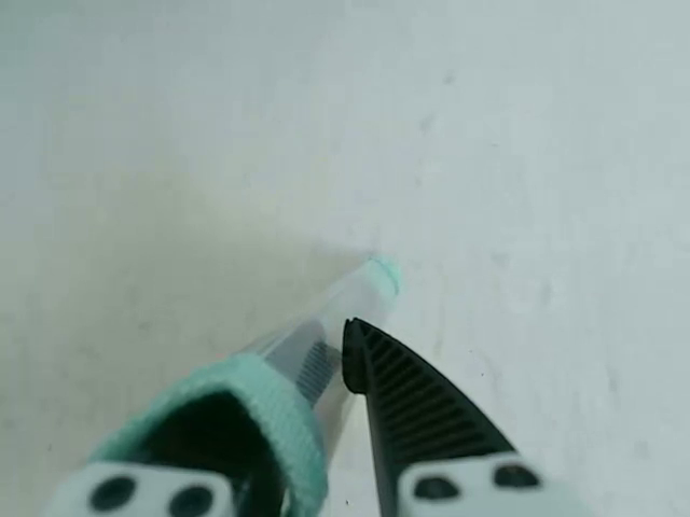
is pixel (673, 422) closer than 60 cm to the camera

Yes.

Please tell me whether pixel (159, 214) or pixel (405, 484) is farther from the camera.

Pixel (159, 214).

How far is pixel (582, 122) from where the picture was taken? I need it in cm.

25.8 cm.

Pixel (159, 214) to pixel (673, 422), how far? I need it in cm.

29.0 cm.

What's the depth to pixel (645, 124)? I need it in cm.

25.5 cm.

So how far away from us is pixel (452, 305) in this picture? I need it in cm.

25.6 cm.

